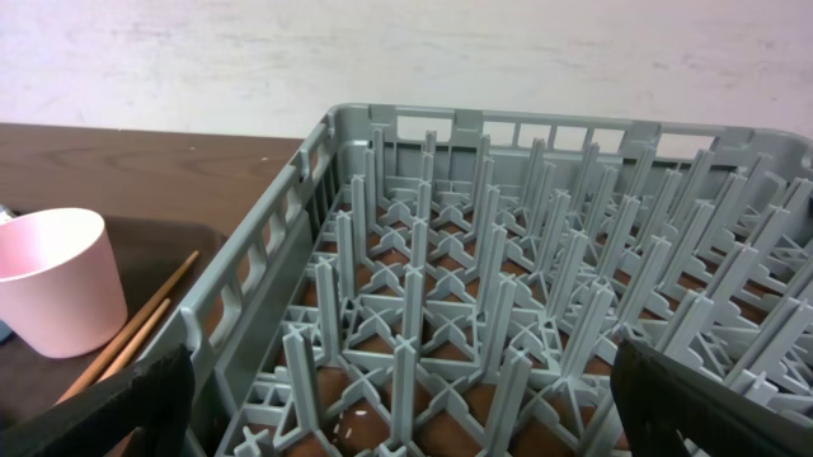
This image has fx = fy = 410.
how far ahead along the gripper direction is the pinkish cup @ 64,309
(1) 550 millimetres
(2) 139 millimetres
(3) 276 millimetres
2
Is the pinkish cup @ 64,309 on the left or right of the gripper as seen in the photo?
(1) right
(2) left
2
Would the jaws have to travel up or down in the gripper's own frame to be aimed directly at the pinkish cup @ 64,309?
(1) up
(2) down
2
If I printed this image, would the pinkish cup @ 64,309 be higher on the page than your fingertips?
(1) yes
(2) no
1
